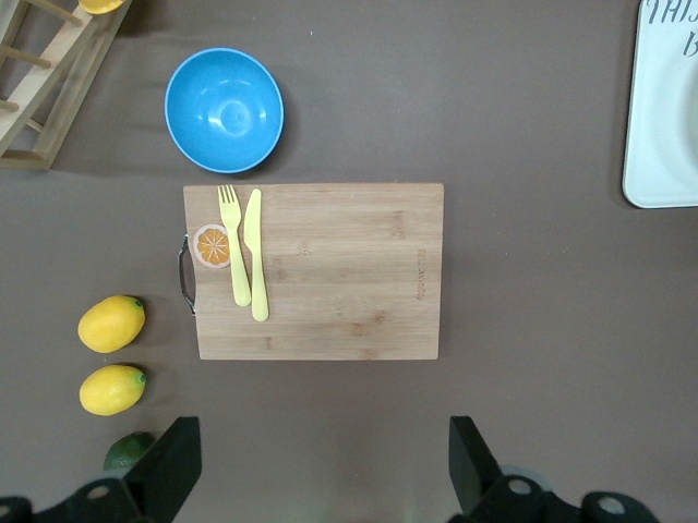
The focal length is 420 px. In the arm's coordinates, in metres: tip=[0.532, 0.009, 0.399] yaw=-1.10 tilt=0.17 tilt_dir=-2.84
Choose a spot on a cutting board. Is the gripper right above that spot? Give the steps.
Cutting board: pixel (352, 250)
Going straight down, the gripper lands at: (352, 238)
Gap right in the picture ≈ 0.000 m
Gap up in the picture ≈ -0.015 m
Picture right, in the arm's axes = (cos(yaw), sin(yaw)) = (cos(-1.10), sin(-1.10)) = (0.454, -0.891)
Picture up, in the arm's axes = (-sin(yaw), cos(yaw)) = (0.891, 0.454)
Move = gap right · picture right + gap up · picture up = 0.000 · (0.454, -0.891) + (-0.015) · (0.891, 0.454) = (-0.013, -0.007) m
Goal = tip + move = (0.532, 0.009) + (-0.013, -0.007) = (0.519, 0.002) m
Distance to move = √((-0.013)² + (-0.007)²) = 0.015 m
Lined up (within 0.02 m)? 0.015 < 0.02, so yes
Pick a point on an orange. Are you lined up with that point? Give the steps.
Orange: pixel (212, 251)
Going straight down, the gripper lands at: (352, 238)
Gap right in the picture ≈ -0.181 m
Gap up in the picture ≈ -0.012 m
Picture right, in the arm's axes = (cos(yaw), sin(yaw)) = (cos(-1.10), sin(-1.10)) = (0.454, -0.891)
Picture up, in the arm's axes = (-sin(yaw), cos(yaw)) = (0.891, 0.454)
Move = gap right · picture right + gap up · picture up = -0.181 · (0.454, -0.891) + (-0.012) · (0.891, 0.454) = (-0.093, 0.156) m
Goal = tip + move = (0.532, 0.009) + (-0.093, 0.156) = (0.439, 0.165) m
Distance to move = √((-0.093)² + 0.156²) = 0.182 m
Lined up (within 0.02 m)? 0.182 ≥ 0.02, so no
